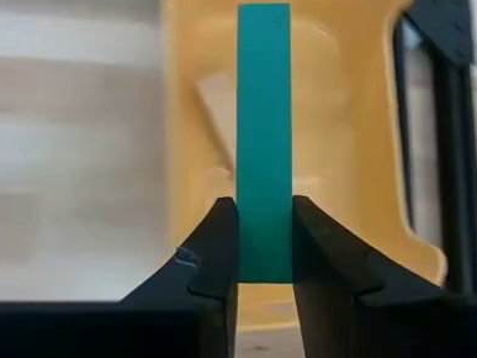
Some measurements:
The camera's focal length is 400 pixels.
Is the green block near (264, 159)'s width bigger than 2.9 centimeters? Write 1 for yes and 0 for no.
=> 0
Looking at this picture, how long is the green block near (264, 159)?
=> 7.1 centimeters
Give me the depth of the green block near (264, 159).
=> 10.0 centimeters
